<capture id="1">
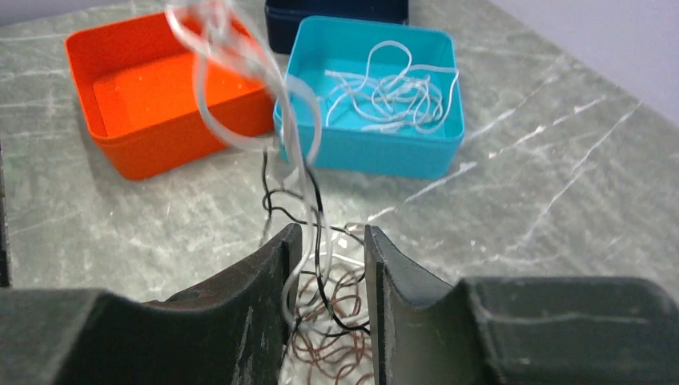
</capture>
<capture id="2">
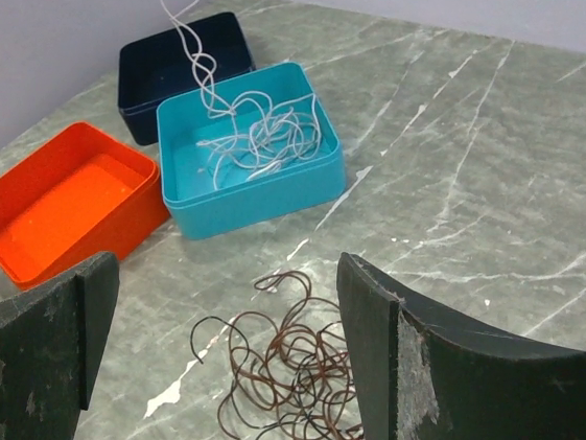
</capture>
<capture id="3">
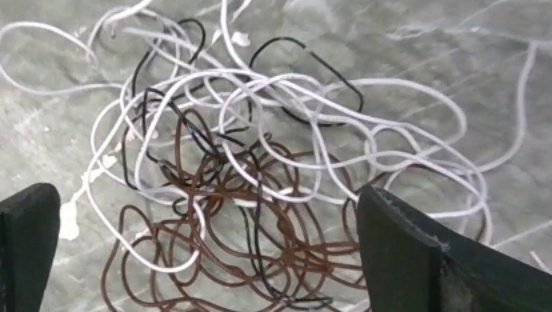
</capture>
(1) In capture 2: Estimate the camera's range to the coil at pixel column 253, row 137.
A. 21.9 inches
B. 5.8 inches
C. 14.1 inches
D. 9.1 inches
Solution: A
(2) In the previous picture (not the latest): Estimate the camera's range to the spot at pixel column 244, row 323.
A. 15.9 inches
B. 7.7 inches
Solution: A
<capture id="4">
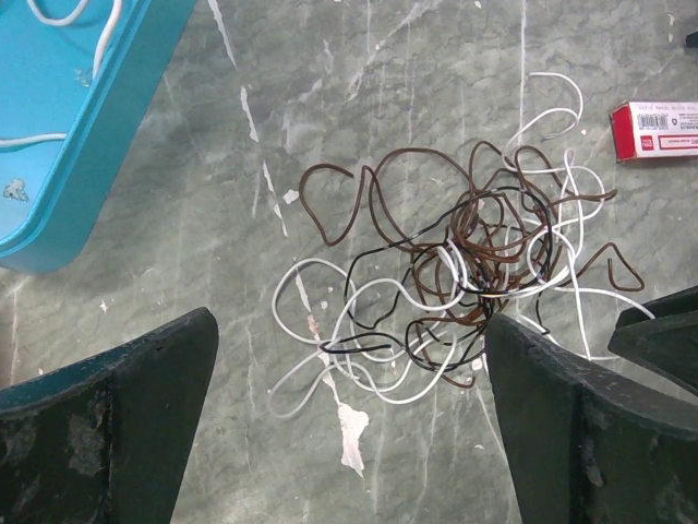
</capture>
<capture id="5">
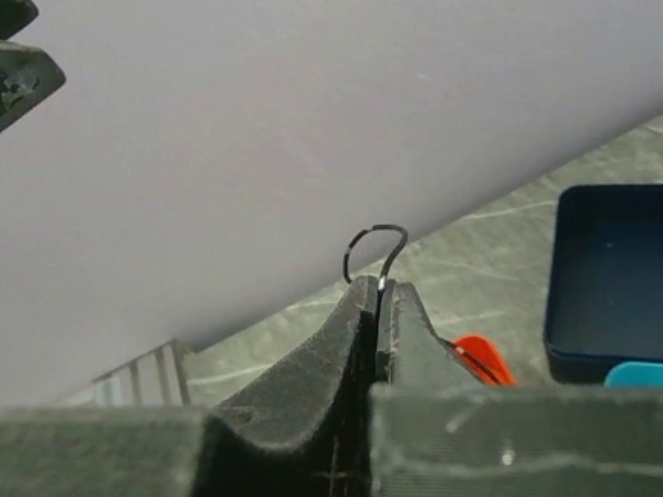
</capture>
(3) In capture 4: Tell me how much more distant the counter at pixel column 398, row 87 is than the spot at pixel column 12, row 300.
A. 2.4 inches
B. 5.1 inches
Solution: A
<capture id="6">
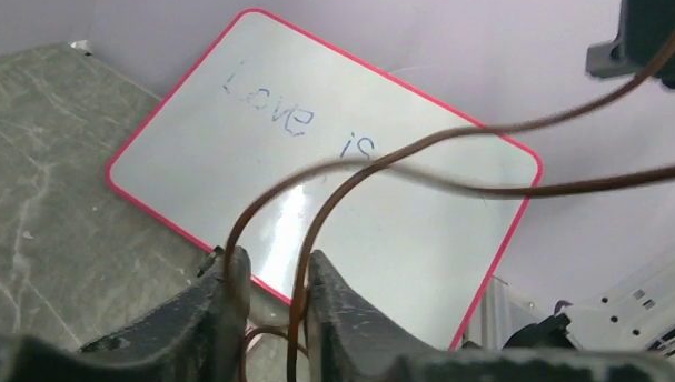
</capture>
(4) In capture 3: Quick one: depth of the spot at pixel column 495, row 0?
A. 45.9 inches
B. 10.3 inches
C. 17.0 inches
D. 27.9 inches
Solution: B
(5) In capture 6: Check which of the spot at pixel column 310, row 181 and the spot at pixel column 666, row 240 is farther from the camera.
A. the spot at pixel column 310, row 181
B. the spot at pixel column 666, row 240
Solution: B
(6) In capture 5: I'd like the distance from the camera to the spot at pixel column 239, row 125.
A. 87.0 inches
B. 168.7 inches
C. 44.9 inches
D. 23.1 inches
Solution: D
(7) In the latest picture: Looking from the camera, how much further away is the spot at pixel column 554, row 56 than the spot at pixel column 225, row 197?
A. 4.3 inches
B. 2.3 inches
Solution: A
